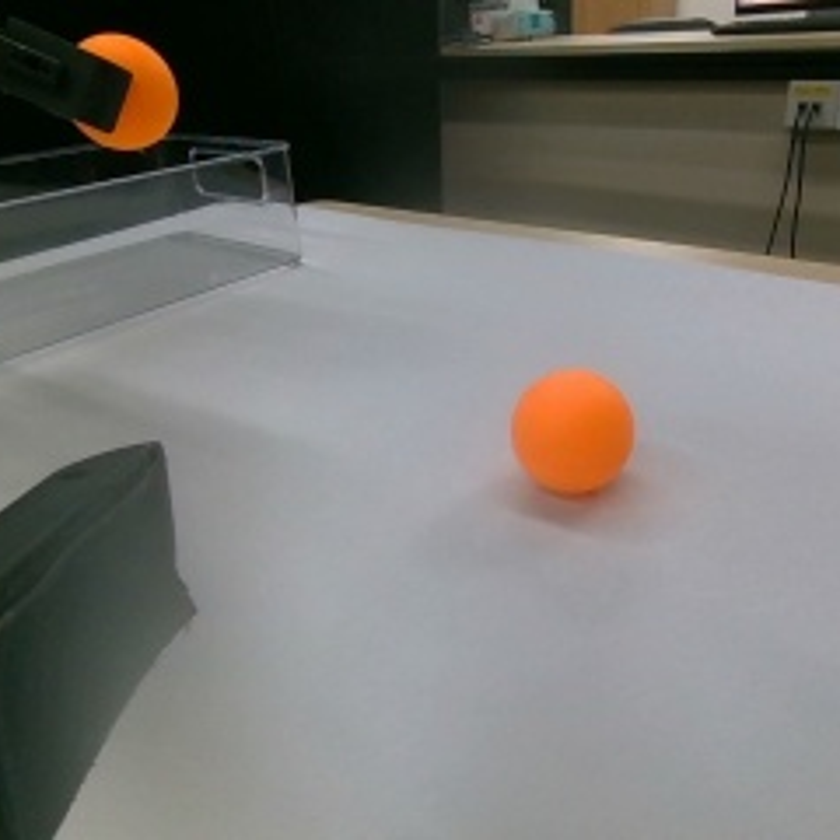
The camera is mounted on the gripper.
If the orange ping-pong ball seen at 572,418 were picked up and set down at the orange table tennis ball seen at 148,113, it would have traveled across the image to the left.
Along the image's vertical axis, the orange ping-pong ball seen at 572,418 is displaced from the orange table tennis ball seen at 148,113 in this direction: down.
